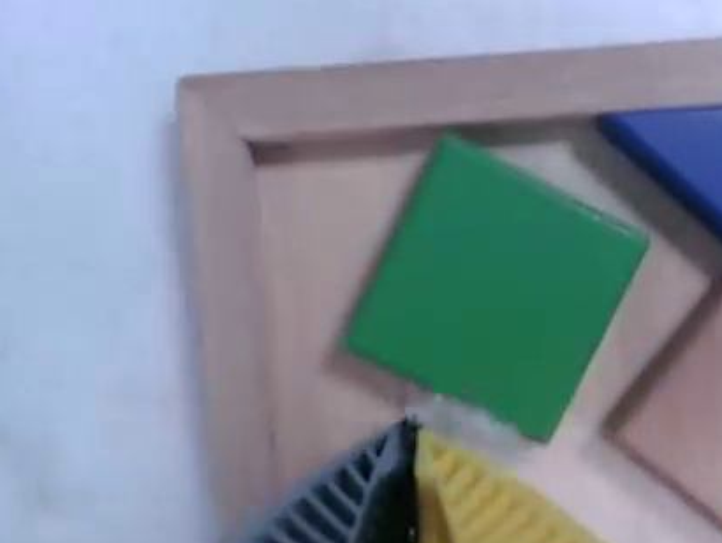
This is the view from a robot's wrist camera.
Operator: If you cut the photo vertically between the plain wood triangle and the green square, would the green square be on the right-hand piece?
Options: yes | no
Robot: no
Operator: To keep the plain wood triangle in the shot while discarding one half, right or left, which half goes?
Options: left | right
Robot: left
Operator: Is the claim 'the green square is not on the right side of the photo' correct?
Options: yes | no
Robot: no
